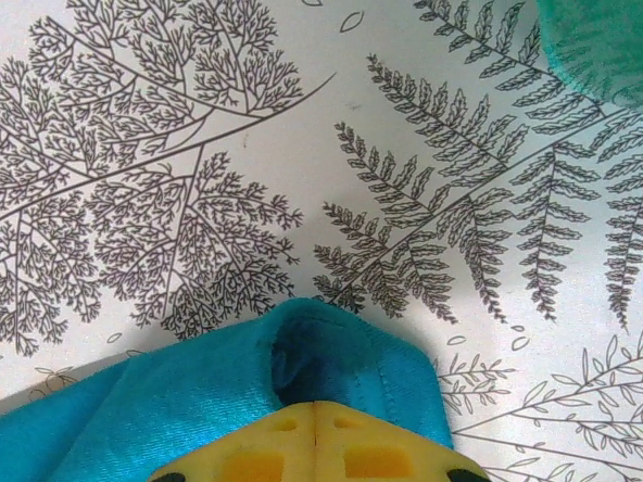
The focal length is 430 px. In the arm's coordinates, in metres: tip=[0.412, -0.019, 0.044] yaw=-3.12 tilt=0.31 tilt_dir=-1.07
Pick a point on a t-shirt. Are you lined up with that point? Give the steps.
T-shirt: at (328, 347)
Spot straight below the gripper: (323, 385)
Error right in the image ~ 0.001 m
Error up in the image ~ 0.009 m
Image right, in the arm's axes = (cos(yaw), sin(yaw)) = (cos(-3.12), sin(-3.12)) = (-1.000, -0.022)
Image up, in the arm's axes = (-sin(yaw), cos(yaw)) = (0.022, -1.000)
Move = error right * image right + error up * image up = 0.001 * (-1.000, -0.022) + 0.009 * (0.022, -1.000) = (-0.001, -0.009) m
Goal = tip + move = (0.412, -0.019) + (-0.001, -0.009) = (0.411, -0.028) m
Distance to move = sqrt((-0.001)**2 + (-0.009)**2) = 0.009 m
Lined up (within 0.02 m)? 0.009 < 0.02, so yes
